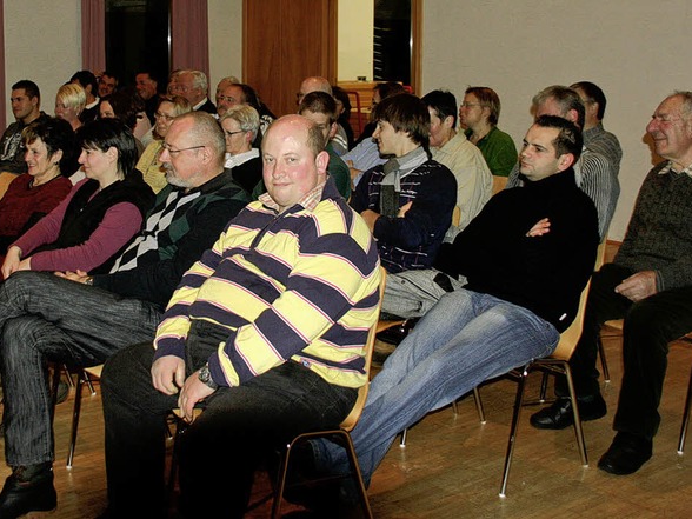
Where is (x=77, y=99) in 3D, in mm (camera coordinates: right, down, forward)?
(-1923, -1144, 6634)

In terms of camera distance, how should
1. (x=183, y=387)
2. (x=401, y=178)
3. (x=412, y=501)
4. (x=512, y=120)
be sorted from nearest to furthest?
(x=183, y=387) < (x=412, y=501) < (x=401, y=178) < (x=512, y=120)

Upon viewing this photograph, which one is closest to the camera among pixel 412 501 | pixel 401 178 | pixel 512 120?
pixel 412 501

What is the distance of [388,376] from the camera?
294 cm

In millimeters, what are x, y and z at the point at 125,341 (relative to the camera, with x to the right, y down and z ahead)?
(-677, 253, 2848)

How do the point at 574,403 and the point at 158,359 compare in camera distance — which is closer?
the point at 158,359

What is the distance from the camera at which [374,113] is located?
3683mm

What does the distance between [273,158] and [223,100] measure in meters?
3.94

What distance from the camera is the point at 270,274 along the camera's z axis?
2.43 meters

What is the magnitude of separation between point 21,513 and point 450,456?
1.42m

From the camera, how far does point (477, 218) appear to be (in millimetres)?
3406

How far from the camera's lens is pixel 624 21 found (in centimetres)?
632

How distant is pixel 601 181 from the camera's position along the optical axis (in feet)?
12.7

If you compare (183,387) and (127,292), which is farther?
(127,292)

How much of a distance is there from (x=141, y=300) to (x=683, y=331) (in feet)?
5.95

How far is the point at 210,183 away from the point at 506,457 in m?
1.31

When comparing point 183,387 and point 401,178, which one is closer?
point 183,387

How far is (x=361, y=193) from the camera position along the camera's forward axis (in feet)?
12.3

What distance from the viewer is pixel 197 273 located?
2665 millimetres

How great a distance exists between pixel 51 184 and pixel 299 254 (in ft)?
7.35

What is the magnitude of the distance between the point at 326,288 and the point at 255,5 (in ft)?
27.8

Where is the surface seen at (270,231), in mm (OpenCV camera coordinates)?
(-203, -75, 2481)

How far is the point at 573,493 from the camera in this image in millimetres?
2925
